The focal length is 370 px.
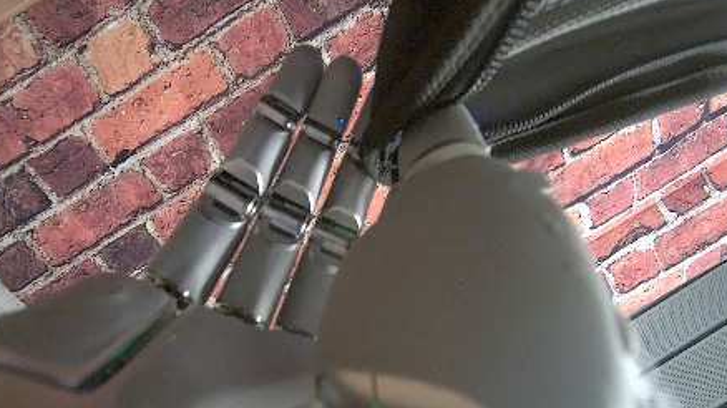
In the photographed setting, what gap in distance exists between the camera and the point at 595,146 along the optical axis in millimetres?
657

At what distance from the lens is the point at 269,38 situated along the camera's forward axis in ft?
1.677

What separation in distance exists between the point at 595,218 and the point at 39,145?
87.5 cm

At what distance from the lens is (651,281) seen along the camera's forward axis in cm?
71.9

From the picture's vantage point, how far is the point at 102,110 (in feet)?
1.584

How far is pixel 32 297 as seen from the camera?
505mm

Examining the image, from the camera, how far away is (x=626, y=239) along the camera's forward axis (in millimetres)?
711

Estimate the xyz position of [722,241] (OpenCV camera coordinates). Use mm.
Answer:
(649, 69, 736)

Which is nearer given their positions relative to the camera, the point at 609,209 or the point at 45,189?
the point at 45,189

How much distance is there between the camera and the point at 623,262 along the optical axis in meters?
0.713

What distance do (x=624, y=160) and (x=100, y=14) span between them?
31.90 inches

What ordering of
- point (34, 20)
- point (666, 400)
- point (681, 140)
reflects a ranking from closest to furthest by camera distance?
point (34, 20) → point (681, 140) → point (666, 400)

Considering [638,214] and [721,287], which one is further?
[721,287]

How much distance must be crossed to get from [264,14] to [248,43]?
0.041 meters

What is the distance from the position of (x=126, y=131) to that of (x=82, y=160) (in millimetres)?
73

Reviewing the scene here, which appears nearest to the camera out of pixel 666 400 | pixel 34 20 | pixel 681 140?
pixel 34 20

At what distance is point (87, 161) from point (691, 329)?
1.786 metres

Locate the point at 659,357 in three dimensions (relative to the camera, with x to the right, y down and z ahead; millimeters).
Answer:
(998, 489, 1311)

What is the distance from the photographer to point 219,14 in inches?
19.33

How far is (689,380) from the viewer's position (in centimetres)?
124.4

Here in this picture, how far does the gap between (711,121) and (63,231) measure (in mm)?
1048

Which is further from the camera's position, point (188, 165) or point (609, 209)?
point (609, 209)

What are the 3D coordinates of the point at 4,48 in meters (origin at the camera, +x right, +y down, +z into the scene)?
(-0.450, -0.179, 0.439)
